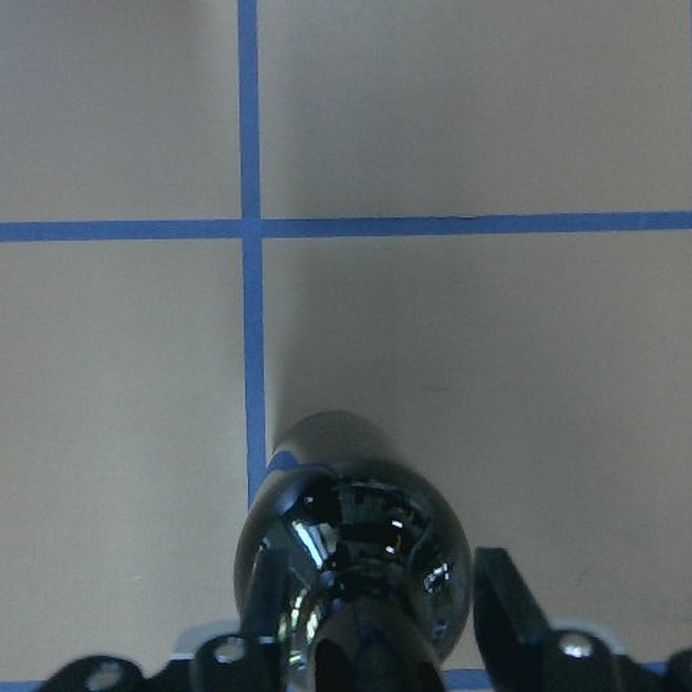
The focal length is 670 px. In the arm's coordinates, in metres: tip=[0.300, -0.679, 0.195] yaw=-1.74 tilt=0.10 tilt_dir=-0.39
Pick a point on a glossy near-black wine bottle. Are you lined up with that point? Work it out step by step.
Glossy near-black wine bottle: at (346, 542)
Where the gripper would land: (381, 587)
Gap right in the picture ≈ -0.007 m
Gap up in the picture ≈ 0.006 m
Picture right, in the arm's axes = (cos(yaw), sin(yaw)) = (cos(-1.74), sin(-1.74)) = (-0.168, -0.986)
Picture up, in the arm's axes = (-sin(yaw), cos(yaw)) = (0.986, -0.168)
Move = gap right · picture right + gap up · picture up = -0.007 · (-0.168, -0.986) + 0.006 · (0.986, -0.168) = (0.007, 0.006) m
Goal = tip + move = (0.300, -0.679) + (0.007, 0.006) = (0.307, -0.673) m
Distance to move = √(0.007² + 0.006²) = 0.009 m
Lined up (within 0.02 m)? 0.009 < 0.02, so yes
